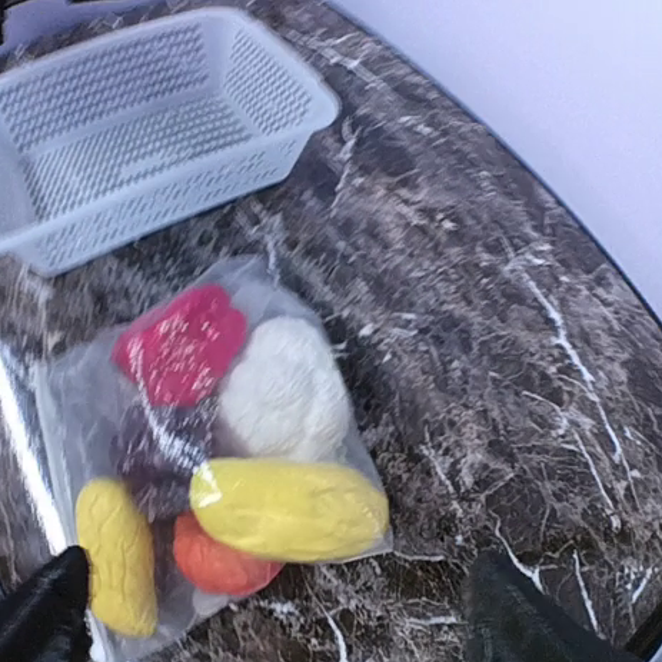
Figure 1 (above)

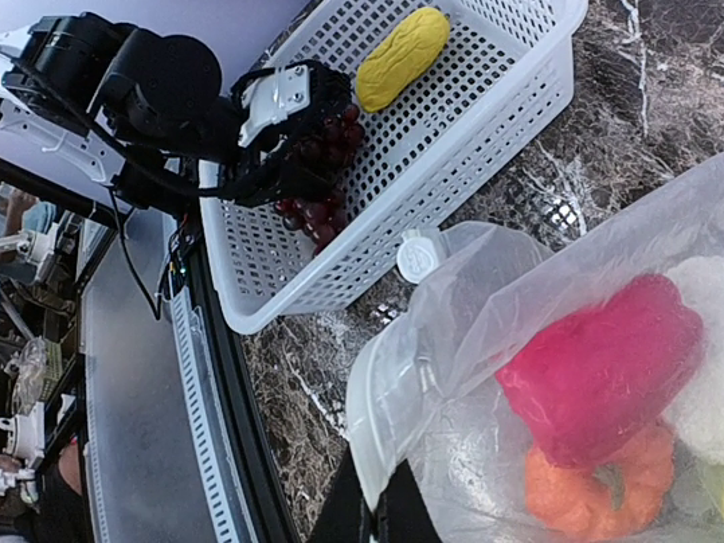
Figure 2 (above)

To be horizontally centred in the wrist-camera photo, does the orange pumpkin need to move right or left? left
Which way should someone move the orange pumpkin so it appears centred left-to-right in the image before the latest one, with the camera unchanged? right
